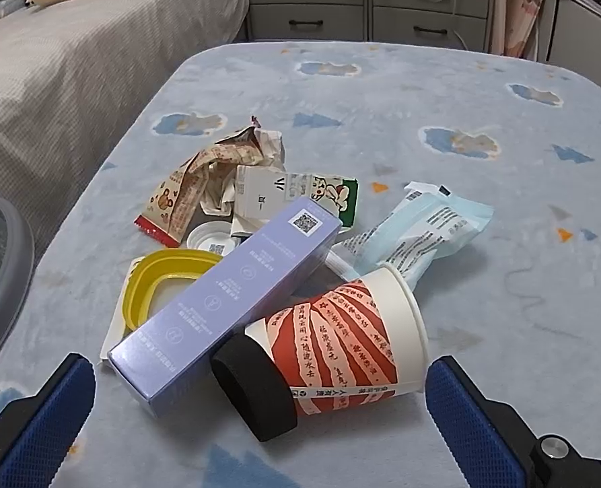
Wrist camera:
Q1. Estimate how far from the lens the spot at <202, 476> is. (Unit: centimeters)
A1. I'd say 19.0cm.

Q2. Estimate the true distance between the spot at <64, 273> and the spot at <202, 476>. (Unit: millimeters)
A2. About 198mm apart.

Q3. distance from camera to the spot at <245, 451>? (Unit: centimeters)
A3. It's about 20.1cm away.

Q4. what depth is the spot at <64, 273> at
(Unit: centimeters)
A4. Its depth is about 29.1cm.

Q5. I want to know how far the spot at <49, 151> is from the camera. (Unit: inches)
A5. 22.3in or so.

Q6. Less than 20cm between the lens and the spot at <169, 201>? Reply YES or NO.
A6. NO

